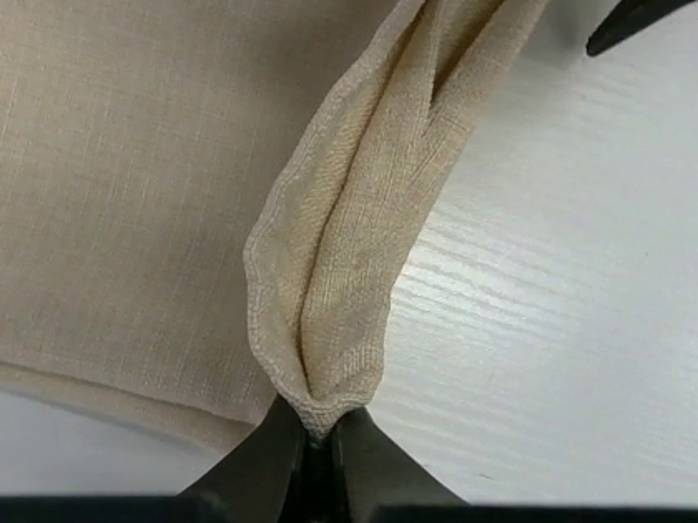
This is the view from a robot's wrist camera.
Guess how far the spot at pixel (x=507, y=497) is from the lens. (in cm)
19.5
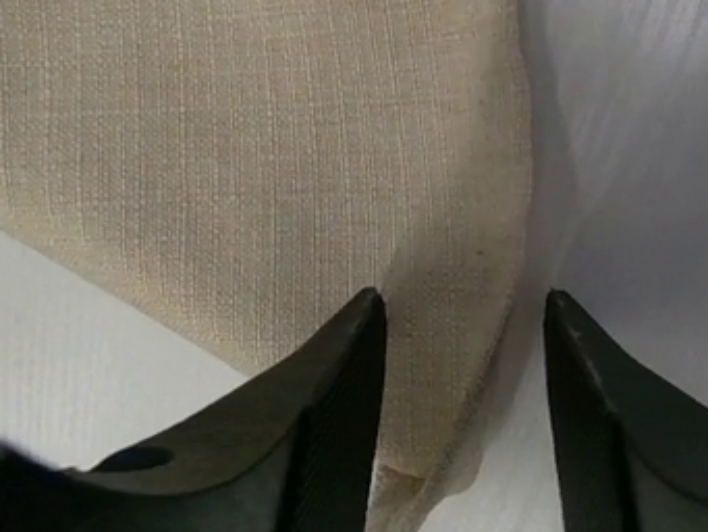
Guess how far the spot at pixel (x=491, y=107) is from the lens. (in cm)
14.0
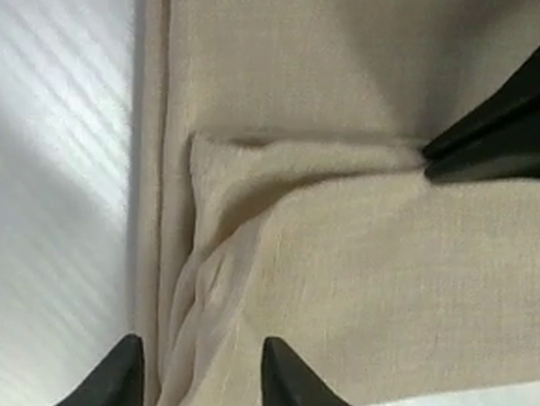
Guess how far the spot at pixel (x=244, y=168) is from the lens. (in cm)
20.6
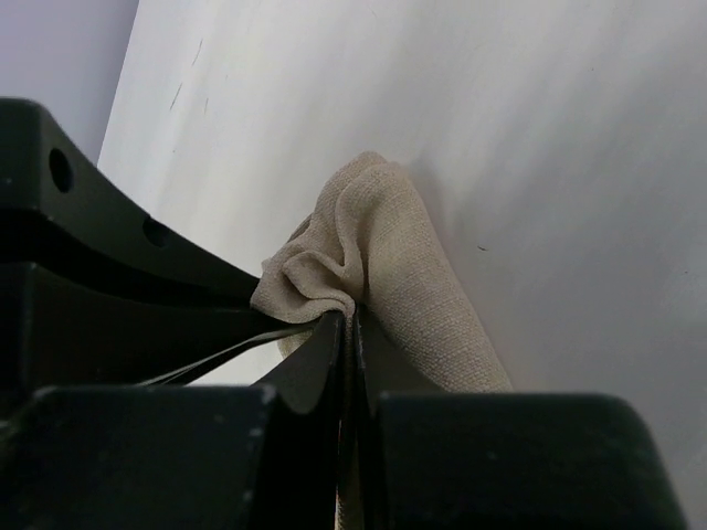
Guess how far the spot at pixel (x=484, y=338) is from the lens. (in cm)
12.0
